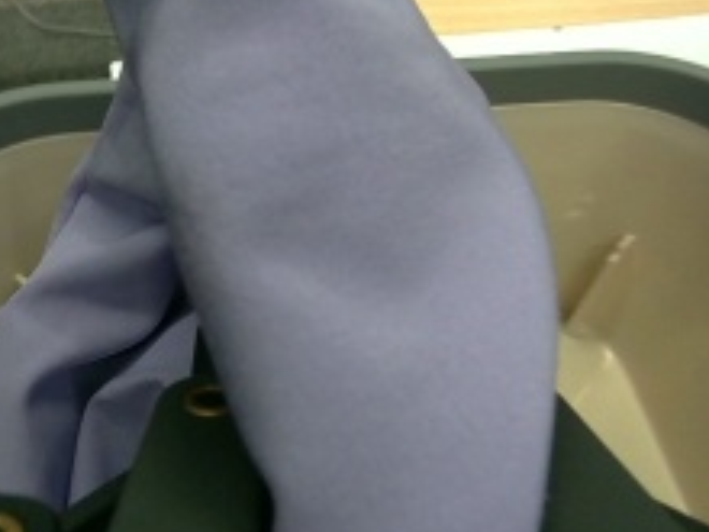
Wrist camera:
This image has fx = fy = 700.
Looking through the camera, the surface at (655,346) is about 7.9 inches away.
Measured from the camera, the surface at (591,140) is 7.0 inches away.
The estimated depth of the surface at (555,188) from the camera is 7.4 inches.
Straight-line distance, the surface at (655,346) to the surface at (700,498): 1.5 inches.
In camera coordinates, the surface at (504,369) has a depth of 2.5 inches.
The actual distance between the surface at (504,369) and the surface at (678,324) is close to 5.7 inches.
